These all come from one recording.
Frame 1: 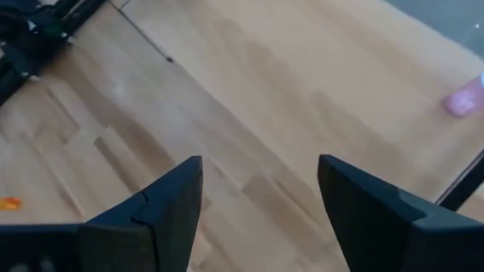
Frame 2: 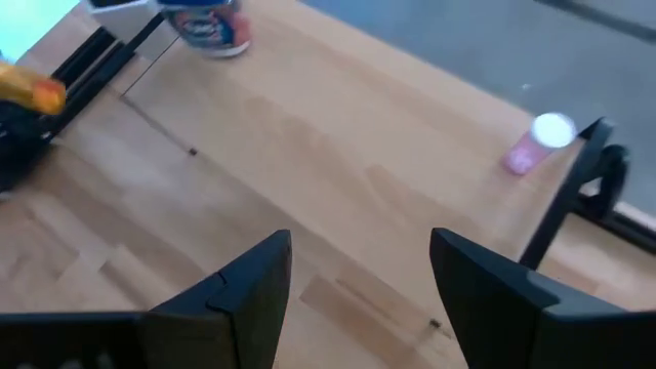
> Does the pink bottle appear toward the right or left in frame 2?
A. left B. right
B.
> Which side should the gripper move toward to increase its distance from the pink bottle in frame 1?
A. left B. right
A.
